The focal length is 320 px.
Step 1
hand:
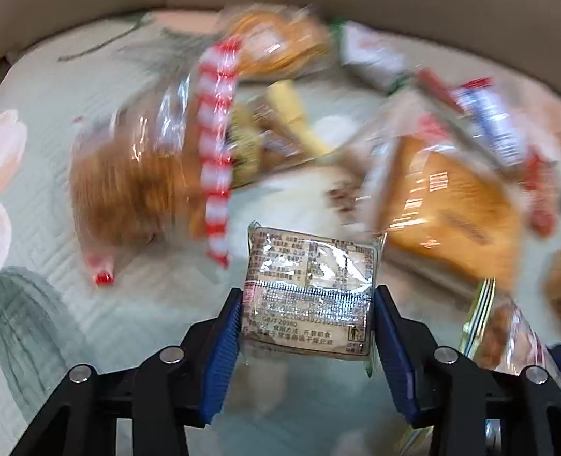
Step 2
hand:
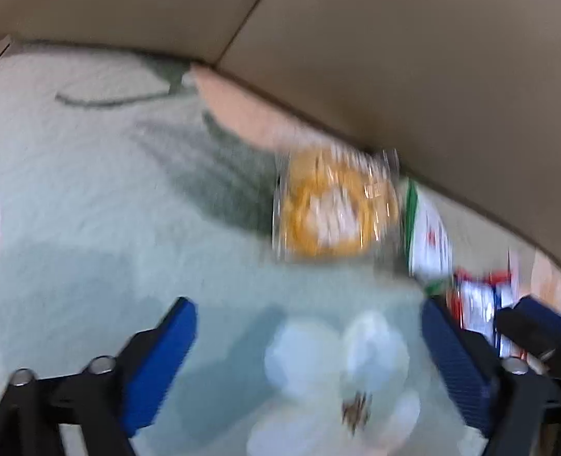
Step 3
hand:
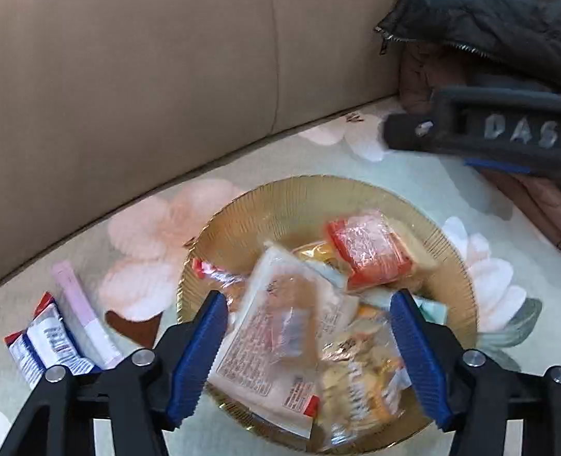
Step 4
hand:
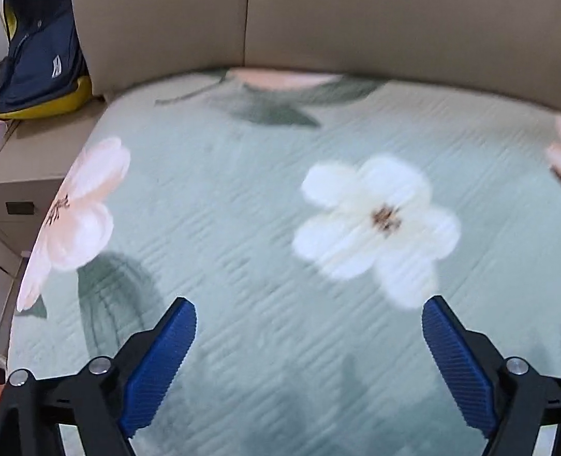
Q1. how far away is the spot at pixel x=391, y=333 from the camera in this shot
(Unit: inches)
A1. 7.8

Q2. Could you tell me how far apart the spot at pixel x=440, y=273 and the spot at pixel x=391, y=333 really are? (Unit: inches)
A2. 2.5

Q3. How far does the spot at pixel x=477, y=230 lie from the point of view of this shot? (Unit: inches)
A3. 9.4

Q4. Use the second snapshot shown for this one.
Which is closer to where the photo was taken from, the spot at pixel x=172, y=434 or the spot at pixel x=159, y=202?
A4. spot at pixel x=172, y=434

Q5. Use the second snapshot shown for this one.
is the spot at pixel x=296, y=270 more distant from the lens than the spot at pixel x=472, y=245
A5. No.

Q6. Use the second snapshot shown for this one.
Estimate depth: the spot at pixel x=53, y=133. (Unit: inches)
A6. 6.5

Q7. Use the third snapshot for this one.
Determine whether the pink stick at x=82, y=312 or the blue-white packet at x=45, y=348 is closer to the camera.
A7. blue-white packet

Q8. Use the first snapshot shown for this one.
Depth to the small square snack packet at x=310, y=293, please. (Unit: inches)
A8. 4.2

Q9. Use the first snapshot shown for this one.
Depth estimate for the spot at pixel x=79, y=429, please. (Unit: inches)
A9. 1.9

